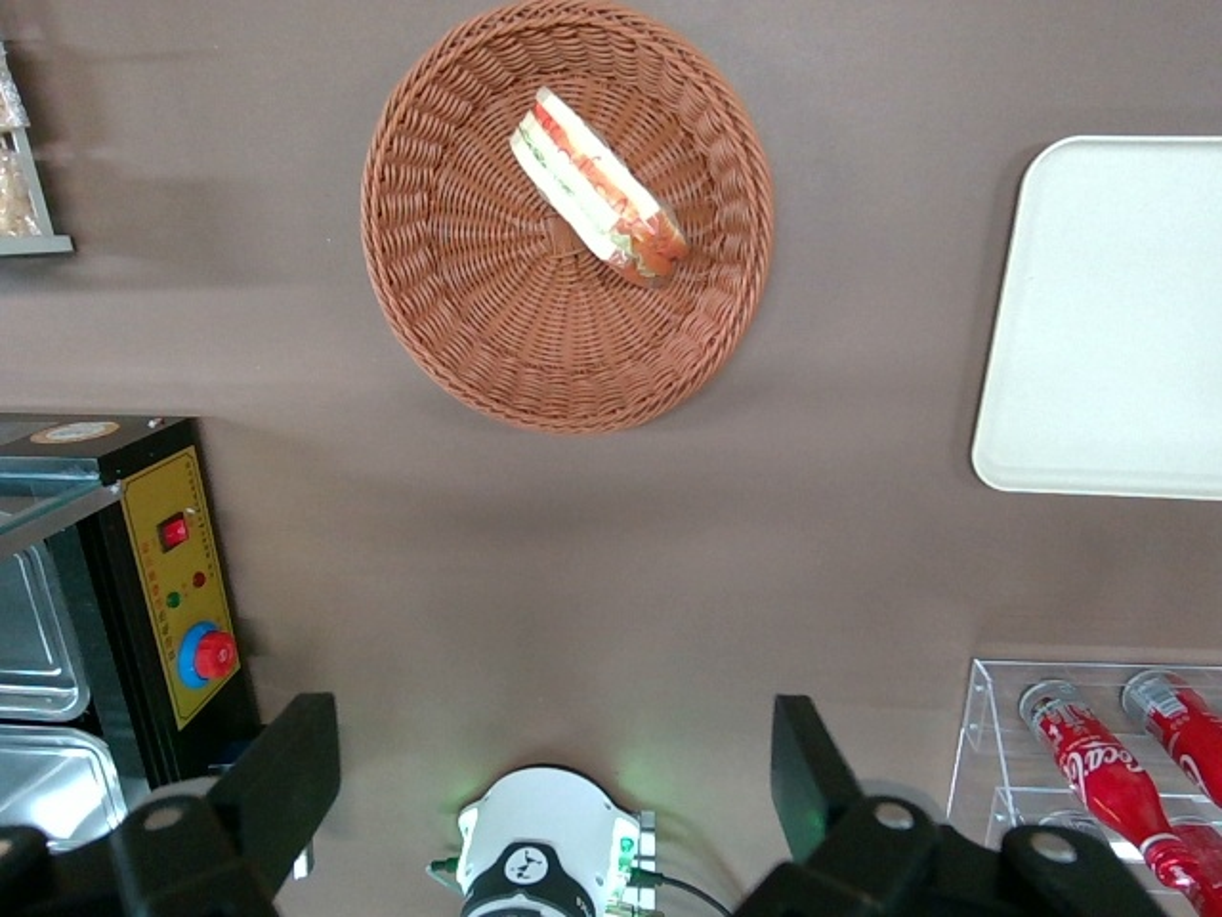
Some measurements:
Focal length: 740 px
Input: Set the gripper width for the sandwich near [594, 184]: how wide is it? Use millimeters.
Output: Just about 49mm.
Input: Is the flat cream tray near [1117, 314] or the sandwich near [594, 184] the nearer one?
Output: Looks like the sandwich.
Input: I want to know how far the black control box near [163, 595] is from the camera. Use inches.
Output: Approximately 24.1in.
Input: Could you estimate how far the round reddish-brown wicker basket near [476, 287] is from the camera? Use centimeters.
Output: That's 58.1cm.
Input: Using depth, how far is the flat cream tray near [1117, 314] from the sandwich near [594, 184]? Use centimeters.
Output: Somewhere around 40.6cm.
